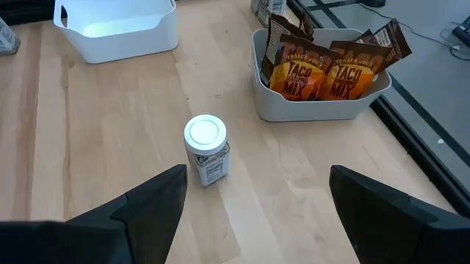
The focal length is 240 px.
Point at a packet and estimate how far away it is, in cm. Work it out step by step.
Position in the image: (304, 59)
Edges: (275, 60), (323, 80)
Size in the image = √((323 - 275)² + (80 - 60)²) = 52 px
True size ≈ 7.7 cm
Depth = focal length × true size / size in the image = 240 × 7.7 / 52 = 35.5 cm
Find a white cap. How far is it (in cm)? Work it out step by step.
Position in the image: (204, 128)
Edges: (184, 134), (226, 134)
Size in the image = 226 - 184 = 42 px
True size ≈ 4.4 cm
Depth = focal length × true size / size in the image = 240 × 4.4 / 42 = 25.1 cm
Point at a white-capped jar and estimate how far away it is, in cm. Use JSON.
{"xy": [206, 143], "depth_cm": 24.4}
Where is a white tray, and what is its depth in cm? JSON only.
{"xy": [276, 109], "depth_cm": 35.3}
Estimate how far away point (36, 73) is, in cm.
42.1
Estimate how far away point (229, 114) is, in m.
0.393
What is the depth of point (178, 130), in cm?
37.3
